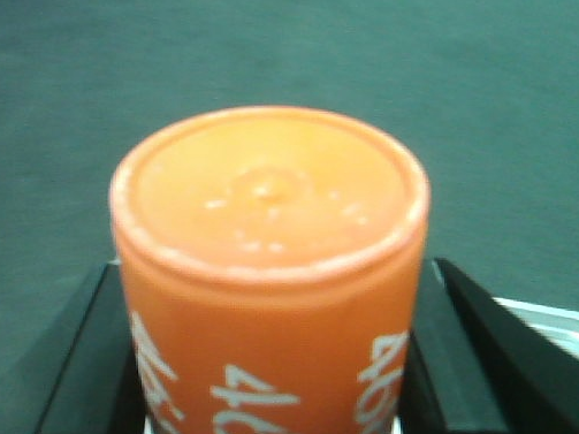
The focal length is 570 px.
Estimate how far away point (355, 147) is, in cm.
8.4
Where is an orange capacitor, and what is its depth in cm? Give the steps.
Position in the image: (269, 223)
Endpoints: (122, 273), (418, 273)
Span in the image = 418 - 122 = 296 px
Physical span: about 3.8 cm
Depth = focal length * physical span / span in the image = 570 * 3.8 / 296 = 7.3 cm
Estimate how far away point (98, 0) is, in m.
0.466
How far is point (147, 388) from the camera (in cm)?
8.0
